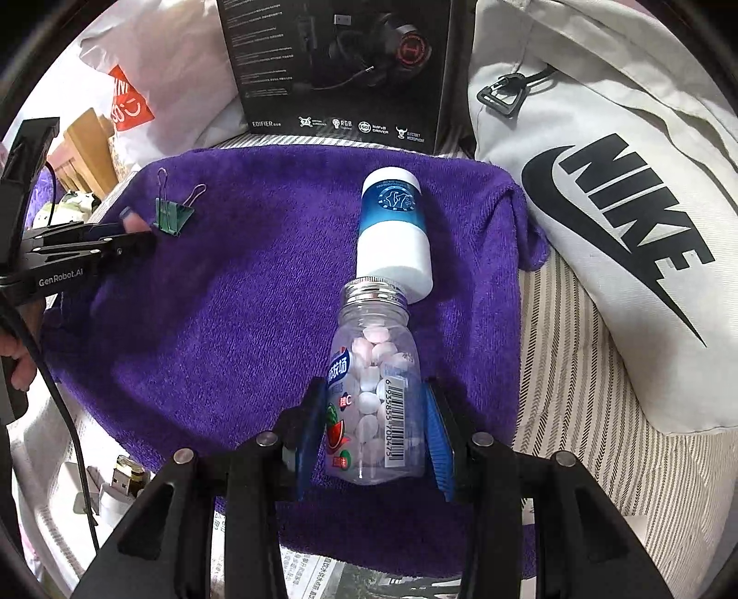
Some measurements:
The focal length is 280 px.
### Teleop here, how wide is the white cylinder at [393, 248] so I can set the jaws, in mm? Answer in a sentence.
For the white cylinder at [393, 248], the width is 32 mm.

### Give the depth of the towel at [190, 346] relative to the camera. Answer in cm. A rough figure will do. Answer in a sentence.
Along the camera's viewing axis, the towel at [190, 346] is 14 cm out.

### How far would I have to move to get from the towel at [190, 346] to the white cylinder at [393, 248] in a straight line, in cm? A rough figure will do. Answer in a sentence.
The estimated distance from the white cylinder at [393, 248] to the towel at [190, 346] is 12 cm.

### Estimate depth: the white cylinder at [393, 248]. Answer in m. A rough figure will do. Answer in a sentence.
From the lens, the white cylinder at [393, 248] is about 0.12 m away.

